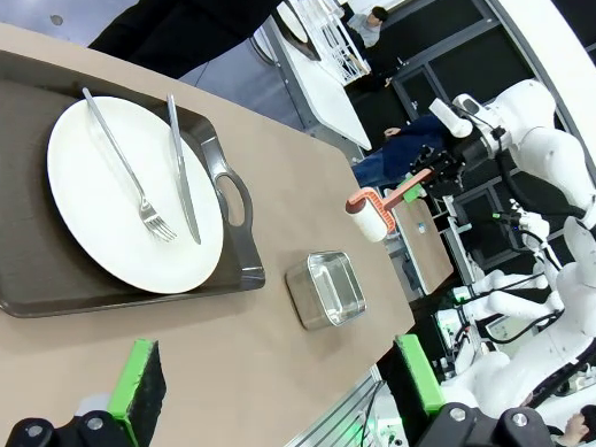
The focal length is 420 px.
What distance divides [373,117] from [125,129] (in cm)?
458.9

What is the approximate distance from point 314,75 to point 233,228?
3.735 ft

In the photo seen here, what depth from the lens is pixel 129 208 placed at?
436 mm

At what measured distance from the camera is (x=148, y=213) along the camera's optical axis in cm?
45.5

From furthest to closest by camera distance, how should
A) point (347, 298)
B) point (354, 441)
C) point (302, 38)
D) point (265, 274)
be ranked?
point (302, 38), point (354, 441), point (347, 298), point (265, 274)

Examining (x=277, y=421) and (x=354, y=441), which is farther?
(x=354, y=441)

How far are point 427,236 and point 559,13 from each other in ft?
10.174

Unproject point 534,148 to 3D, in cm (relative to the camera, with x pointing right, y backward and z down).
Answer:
(41.5, -64.3, -13.1)

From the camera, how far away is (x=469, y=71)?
13.546 ft

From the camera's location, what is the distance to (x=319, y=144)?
1.166m

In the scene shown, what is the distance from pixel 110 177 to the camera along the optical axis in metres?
0.430

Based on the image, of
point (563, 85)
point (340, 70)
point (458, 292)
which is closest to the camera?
point (340, 70)

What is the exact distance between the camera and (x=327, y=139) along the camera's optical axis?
1504 millimetres

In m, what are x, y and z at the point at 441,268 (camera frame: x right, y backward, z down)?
(0.938, -2.605, 0.287)

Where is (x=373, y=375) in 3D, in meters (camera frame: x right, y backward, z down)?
(0.227, -1.157, 0.442)

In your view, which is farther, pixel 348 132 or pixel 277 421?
pixel 348 132

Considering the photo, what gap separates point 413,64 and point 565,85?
1.731 m

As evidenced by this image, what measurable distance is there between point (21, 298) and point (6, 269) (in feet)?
0.093

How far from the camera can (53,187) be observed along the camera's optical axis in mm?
345

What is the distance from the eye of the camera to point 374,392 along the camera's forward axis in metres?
1.110

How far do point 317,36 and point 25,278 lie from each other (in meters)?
1.768

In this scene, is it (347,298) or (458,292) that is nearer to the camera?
(347,298)

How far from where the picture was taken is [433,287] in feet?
7.216
